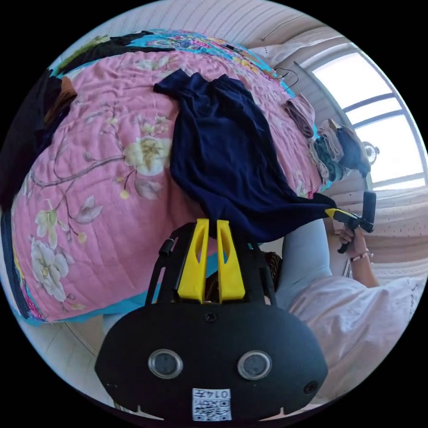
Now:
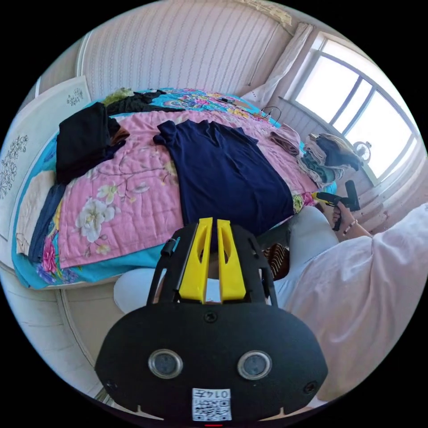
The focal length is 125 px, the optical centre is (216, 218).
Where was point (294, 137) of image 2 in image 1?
[310, 114]
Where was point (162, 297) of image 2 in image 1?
on the gripper
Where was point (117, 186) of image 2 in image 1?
[55, 210]
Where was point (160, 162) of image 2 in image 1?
[117, 145]
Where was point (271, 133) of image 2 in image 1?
[287, 102]
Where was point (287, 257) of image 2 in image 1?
[280, 270]
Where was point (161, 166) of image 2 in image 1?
[118, 152]
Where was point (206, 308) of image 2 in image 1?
on the gripper
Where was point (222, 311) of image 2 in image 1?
on the gripper
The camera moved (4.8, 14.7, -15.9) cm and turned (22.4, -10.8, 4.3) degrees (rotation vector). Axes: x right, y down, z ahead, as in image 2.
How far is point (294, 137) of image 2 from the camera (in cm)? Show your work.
In image 1: (310, 114)
Lens distortion: too large to triangulate
Estimated depth ~ 78.4 cm
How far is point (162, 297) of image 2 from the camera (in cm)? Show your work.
In image 1: it moves with the camera, so can't triangulate
Estimated depth ~ 5.6 cm
